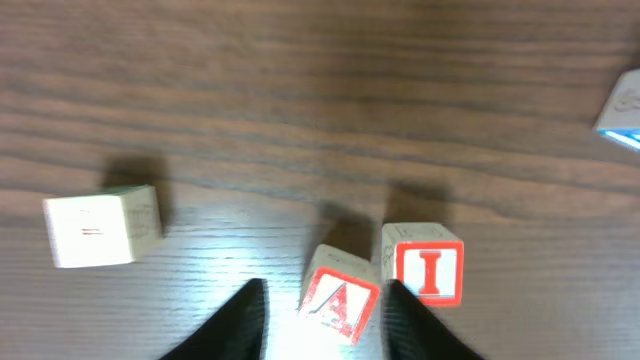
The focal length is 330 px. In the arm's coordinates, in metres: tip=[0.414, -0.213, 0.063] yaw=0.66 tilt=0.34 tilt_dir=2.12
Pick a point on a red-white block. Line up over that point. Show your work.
Red-white block: pixel (341, 288)
Where the gripper would land: (315, 229)
Offset right in the picture ~ 0.012 m
Offset up in the picture ~ -0.018 m
Picture right, in the arm's axes = (cos(yaw), sin(yaw)) = (cos(0.66), sin(0.66)) = (0.790, 0.613)
Picture up, in the arm's axes = (-sin(yaw), cos(yaw)) = (-0.613, 0.790)
Move = offset right * picture right + offset up * picture up = 0.012 * (0.790, 0.613) + (-0.018) * (-0.613, 0.790) = (0.021, -0.007) m
Target = tip + move = (0.414, -0.213) + (0.021, -0.007) = (0.435, -0.220) m
Distance to move = sqrt(0.021**2 + (-0.007)**2) = 0.022 m
Lined up already (within 0.02 m)? 0.022 >= 0.02, so no
